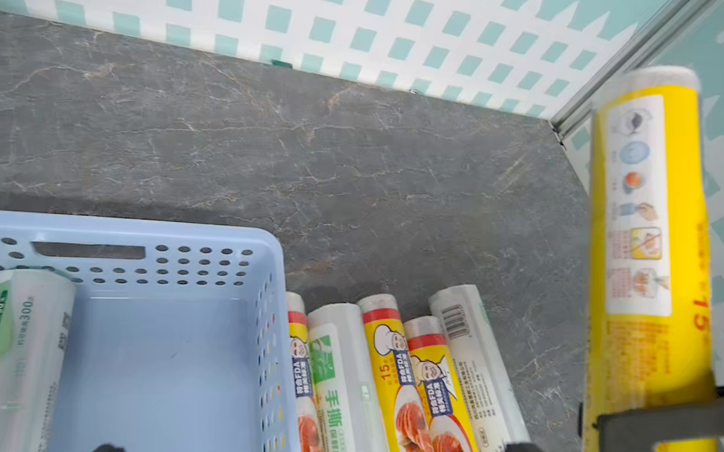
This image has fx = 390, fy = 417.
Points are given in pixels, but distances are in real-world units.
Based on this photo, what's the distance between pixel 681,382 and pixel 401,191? 13.9 inches
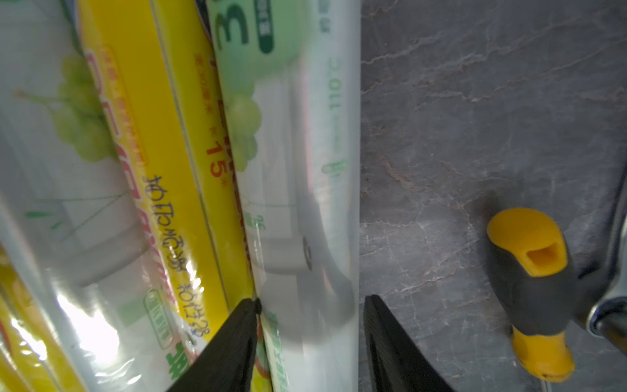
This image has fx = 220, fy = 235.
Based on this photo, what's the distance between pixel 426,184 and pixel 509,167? 1.7 inches
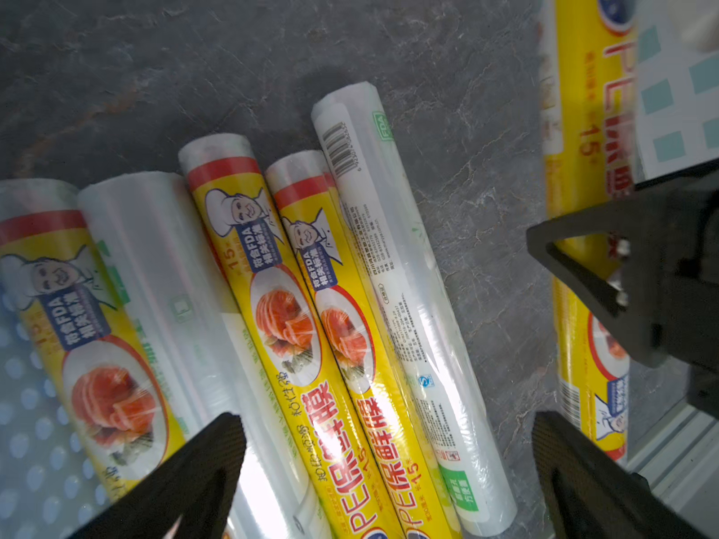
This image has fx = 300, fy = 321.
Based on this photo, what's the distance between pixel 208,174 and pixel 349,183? 3.1 inches
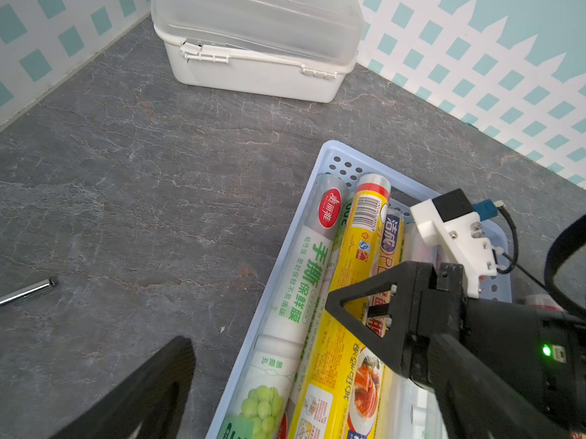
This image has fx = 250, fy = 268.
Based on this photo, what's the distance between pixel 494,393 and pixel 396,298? 4.1 inches
